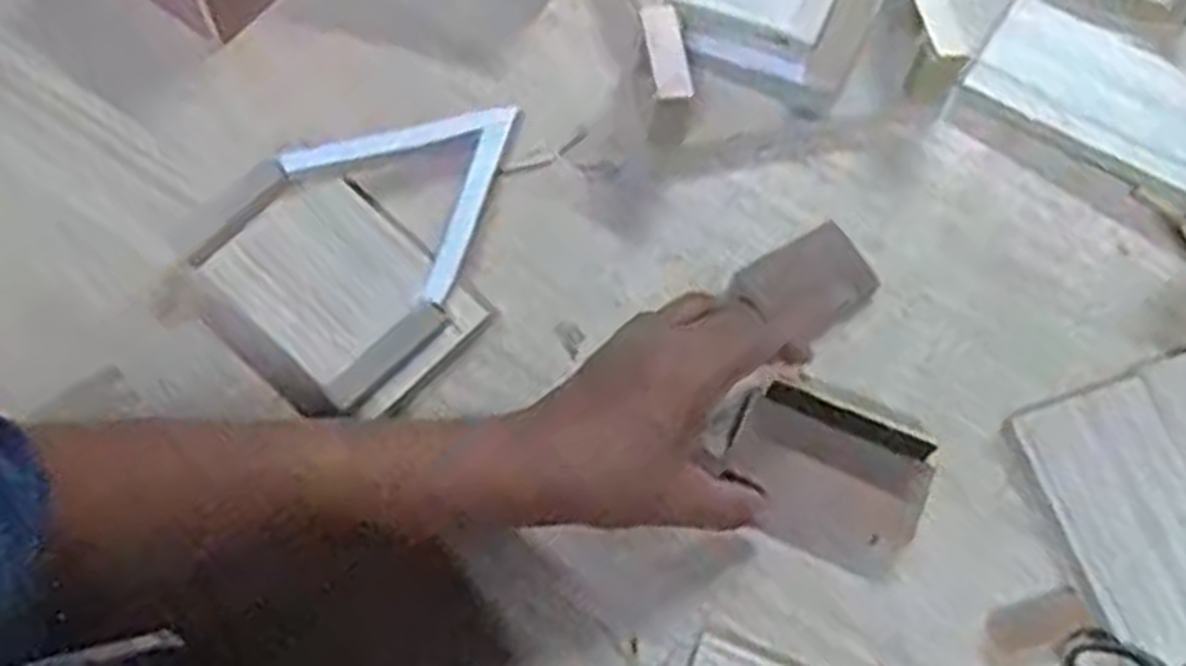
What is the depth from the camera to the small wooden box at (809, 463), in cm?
47.6
